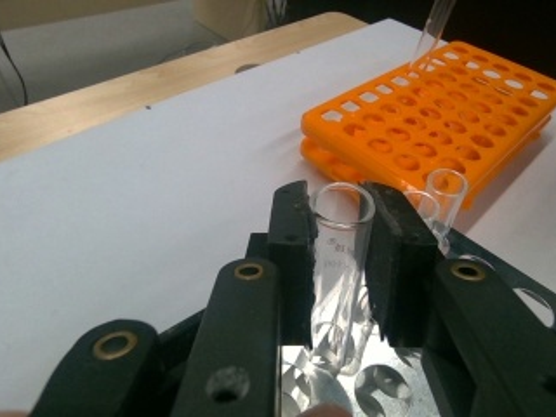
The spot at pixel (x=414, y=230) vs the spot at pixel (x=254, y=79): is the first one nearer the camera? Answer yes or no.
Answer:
yes
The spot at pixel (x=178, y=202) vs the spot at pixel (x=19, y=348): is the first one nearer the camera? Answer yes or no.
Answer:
no
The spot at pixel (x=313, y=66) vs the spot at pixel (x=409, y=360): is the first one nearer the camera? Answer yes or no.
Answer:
no
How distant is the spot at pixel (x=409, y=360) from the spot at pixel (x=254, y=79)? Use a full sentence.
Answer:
Measured point to point, the spot at pixel (x=254, y=79) and the spot at pixel (x=409, y=360) are 13.8 inches apart.
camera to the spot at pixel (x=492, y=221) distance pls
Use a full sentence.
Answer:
Measured from the camera, the spot at pixel (x=492, y=221) is 11.0 inches away.
